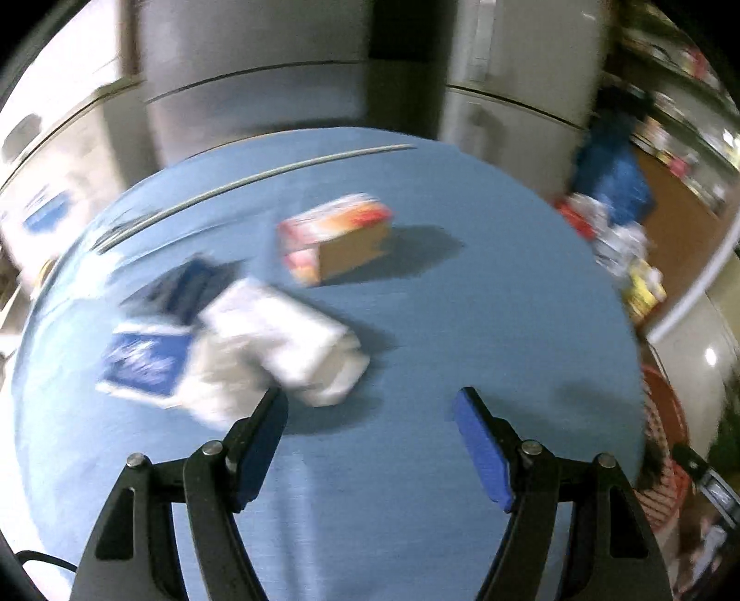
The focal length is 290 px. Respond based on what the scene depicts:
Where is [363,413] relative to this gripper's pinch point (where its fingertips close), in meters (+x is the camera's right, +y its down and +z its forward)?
(-0.003, 0.025, 0.038)

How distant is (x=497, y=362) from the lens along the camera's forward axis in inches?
7.63

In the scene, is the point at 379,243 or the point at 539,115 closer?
the point at 379,243

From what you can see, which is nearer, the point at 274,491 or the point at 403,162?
the point at 274,491

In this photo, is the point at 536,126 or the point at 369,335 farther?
the point at 536,126

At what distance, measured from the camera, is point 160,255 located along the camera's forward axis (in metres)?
0.25

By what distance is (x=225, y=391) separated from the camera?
129 millimetres

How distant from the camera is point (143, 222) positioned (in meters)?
0.29

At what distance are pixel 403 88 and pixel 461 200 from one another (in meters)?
0.87

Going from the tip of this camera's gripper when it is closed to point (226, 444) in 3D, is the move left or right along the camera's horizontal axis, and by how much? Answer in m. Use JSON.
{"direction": "left", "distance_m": 0.043}

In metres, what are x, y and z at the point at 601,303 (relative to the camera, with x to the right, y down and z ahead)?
(0.258, -0.015, 0.240)

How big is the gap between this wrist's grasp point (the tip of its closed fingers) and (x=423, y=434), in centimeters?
5.8

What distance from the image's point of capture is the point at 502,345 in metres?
0.20

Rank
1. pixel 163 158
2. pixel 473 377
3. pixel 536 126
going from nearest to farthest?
pixel 473 377, pixel 163 158, pixel 536 126

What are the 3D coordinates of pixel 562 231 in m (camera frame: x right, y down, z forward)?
(0.274, -0.122, 0.324)

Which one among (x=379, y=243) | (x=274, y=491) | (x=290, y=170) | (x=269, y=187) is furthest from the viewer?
(x=290, y=170)

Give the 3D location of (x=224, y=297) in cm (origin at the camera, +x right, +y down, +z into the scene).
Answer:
(-11.3, -1.5, 20.0)

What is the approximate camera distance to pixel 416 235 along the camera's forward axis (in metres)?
0.28

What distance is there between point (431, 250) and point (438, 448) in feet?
0.60

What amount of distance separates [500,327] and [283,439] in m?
0.18

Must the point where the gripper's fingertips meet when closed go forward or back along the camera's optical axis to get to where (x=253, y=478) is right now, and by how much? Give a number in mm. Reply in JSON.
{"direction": "back", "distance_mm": 62}

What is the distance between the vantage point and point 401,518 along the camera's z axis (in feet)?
0.42

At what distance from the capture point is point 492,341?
0.20 m

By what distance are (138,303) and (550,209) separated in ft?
1.84

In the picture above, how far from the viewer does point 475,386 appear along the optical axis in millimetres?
182

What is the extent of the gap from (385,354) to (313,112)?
65.1cm

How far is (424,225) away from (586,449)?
0.27 meters
